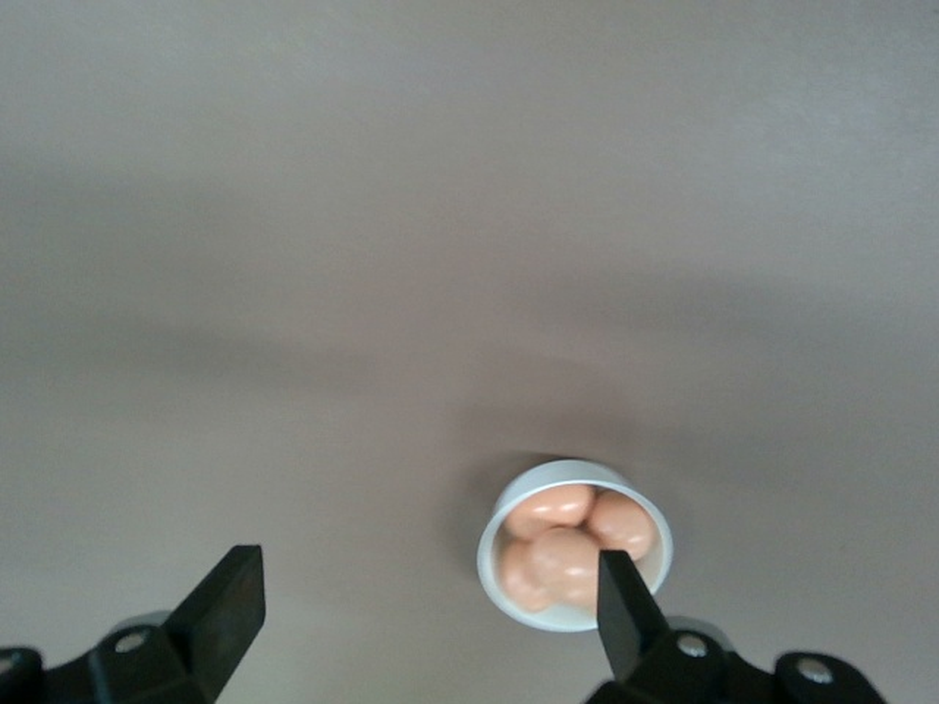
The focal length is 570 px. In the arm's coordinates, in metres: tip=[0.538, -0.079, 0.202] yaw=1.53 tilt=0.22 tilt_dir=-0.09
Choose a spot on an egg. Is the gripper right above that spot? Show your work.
Egg: pixel (562, 505)
Where the gripper would land: (455, 343)
Gap right in the picture ~ 0.065 m
Gap up in the picture ~ -0.093 m
Picture right, in the arm's axes = (cos(yaw), sin(yaw)) = (cos(1.53), sin(1.53)) = (0.041, 0.999)
Picture up, in the arm's axes = (-sin(yaw), cos(yaw)) = (-0.999, 0.041)
Move = gap right * picture right + gap up * picture up = 0.065 * (0.041, 0.999) + (-0.093) * (-0.999, 0.041) = (0.096, 0.061) m
New position = tip + move = (0.538, -0.079) + (0.096, 0.061) = (0.634, -0.018) m
Length of the move = sqrt(0.096**2 + 0.061**2) = 0.114 m
Lined up (within 0.02 m)? 0.114 >= 0.02, so no
